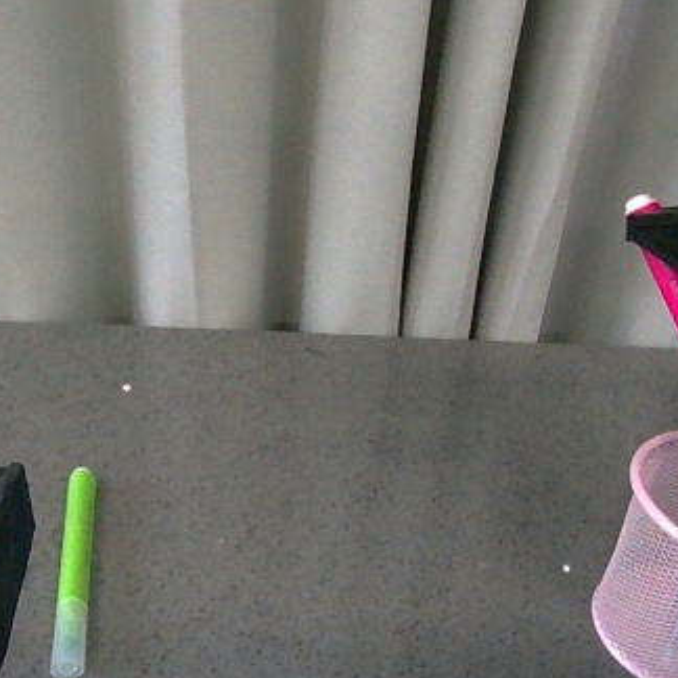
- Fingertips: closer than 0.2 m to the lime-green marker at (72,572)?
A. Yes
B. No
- B
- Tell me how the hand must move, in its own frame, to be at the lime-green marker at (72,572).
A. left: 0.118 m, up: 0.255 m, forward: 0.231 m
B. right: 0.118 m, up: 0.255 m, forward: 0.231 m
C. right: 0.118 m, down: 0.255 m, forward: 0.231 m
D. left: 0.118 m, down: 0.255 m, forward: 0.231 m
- D
